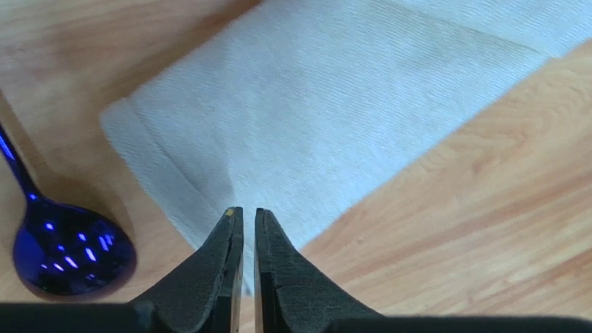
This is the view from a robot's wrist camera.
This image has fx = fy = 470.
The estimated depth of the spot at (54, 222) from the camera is 15.5 cm.
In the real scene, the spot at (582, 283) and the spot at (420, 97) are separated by 22.0 cm, point to point.
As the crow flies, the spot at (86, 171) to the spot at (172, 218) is 3.9 cm.
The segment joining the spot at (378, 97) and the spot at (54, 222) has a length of 12.3 cm.
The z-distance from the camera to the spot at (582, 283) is 32.0 cm.
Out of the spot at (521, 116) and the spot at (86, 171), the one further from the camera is the spot at (521, 116).
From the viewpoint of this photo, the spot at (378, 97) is 17.4 cm away.
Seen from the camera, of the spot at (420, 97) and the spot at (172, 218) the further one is the spot at (420, 97).
